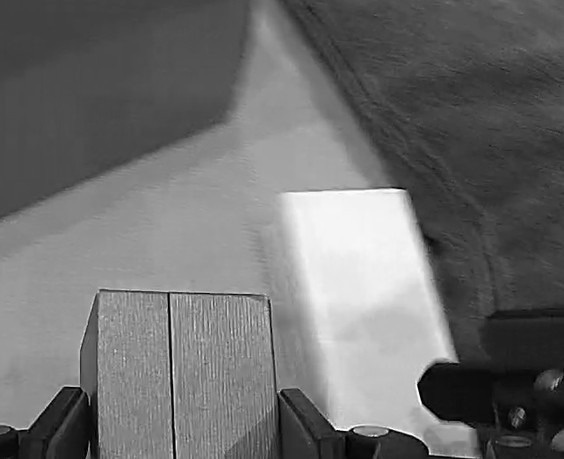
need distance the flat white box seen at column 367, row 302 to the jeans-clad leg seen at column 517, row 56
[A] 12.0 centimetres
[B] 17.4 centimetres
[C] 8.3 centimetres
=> A
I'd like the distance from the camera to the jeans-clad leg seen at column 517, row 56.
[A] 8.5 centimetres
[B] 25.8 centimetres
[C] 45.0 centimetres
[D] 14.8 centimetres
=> B
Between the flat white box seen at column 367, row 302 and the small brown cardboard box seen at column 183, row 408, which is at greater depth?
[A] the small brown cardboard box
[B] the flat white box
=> B
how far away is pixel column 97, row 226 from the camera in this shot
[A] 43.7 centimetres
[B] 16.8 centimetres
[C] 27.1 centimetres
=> C
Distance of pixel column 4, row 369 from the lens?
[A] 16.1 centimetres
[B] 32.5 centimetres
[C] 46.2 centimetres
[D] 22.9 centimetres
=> D
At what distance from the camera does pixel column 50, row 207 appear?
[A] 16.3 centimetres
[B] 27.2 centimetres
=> B
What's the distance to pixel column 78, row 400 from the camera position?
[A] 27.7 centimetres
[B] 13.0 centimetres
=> B
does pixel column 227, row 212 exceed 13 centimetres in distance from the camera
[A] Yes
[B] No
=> A
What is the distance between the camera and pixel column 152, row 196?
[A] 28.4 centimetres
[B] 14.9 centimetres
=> A
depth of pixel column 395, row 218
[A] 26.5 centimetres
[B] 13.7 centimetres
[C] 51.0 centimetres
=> A
